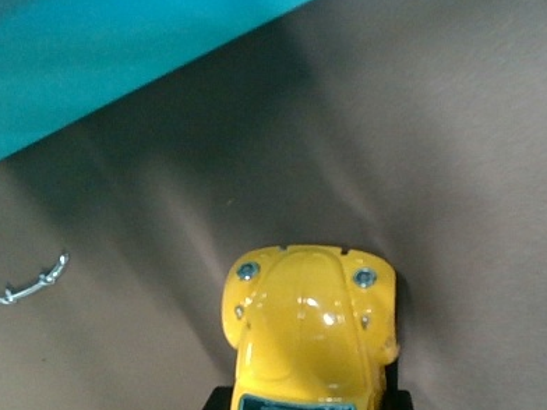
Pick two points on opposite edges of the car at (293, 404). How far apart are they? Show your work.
Actual size ≈ 4.0 cm
Opposite edges: (231, 407), (381, 401)
Apparent size = sqrt((381 - 231)^2 + (407 - 401)^2) = 150 px
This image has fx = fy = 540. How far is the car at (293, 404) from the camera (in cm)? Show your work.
Depth = focal length * actual size / apparent size = 540 * 4.0 / 150 = 14.4 cm
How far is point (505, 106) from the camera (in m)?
0.139
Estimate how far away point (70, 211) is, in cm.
17.7
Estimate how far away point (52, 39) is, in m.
0.097
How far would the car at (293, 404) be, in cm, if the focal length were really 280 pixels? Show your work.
Depth = focal length * actual size / apparent size = 280 * 4.0 / 150 = 7.5 cm
